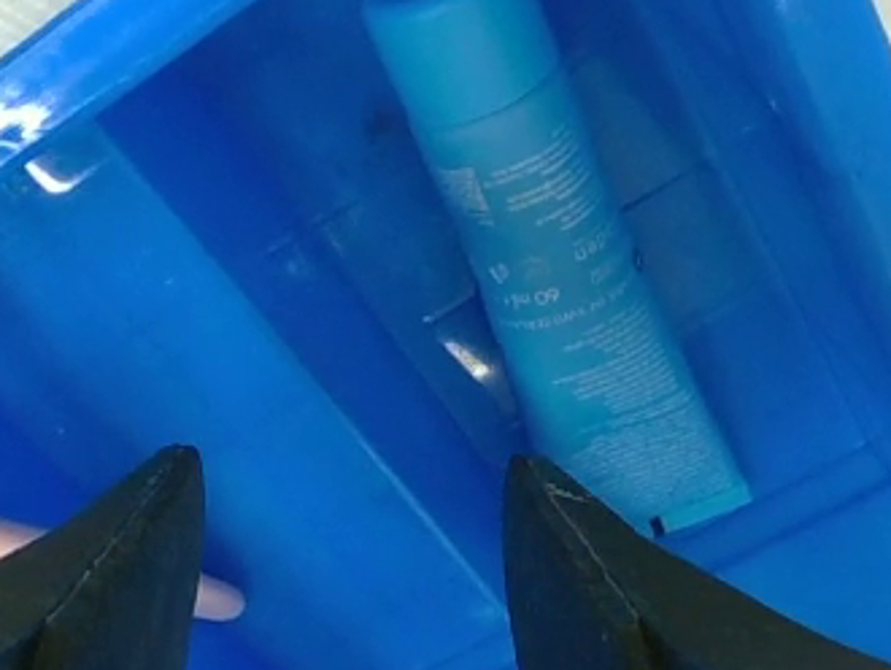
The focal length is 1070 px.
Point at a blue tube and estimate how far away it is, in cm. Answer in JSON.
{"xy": [457, 20], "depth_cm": 18.1}
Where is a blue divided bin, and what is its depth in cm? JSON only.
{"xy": [209, 160], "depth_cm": 19.9}
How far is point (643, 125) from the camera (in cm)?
21.7
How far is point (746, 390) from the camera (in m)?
0.254
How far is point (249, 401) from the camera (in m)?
0.245
